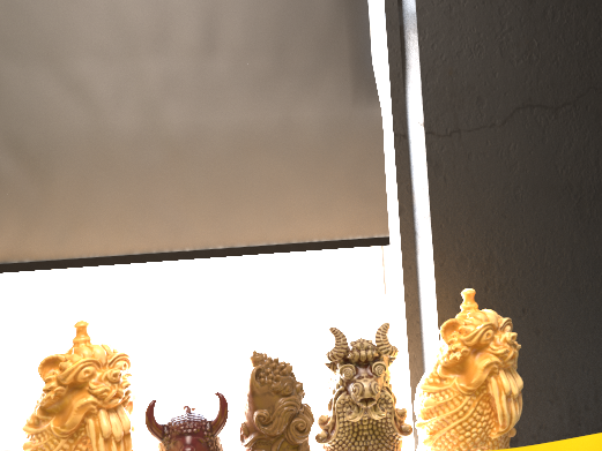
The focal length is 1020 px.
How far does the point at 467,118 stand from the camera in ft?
10.9

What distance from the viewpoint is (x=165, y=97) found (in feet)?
11.1

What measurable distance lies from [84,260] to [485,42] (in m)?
1.49

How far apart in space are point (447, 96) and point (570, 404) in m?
1.09

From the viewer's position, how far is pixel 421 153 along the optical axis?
3343 millimetres

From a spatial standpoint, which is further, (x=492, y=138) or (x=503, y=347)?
(x=492, y=138)

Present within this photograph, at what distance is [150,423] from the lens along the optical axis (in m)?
2.69

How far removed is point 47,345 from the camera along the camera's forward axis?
358 centimetres

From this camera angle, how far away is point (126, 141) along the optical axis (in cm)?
334

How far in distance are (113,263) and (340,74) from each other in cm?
98

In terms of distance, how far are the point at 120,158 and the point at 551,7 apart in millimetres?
1515

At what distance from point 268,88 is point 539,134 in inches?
36.1

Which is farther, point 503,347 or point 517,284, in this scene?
point 517,284

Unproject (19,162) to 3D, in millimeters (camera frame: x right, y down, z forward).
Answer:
(-894, -204, 3285)

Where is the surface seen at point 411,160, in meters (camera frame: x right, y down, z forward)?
(0.38, -0.22, 3.46)

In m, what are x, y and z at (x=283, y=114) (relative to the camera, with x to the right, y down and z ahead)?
(-0.06, -0.37, 3.43)

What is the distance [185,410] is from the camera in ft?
9.14

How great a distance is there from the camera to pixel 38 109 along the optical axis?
330cm

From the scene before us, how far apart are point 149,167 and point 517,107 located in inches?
48.2

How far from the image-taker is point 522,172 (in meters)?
3.34
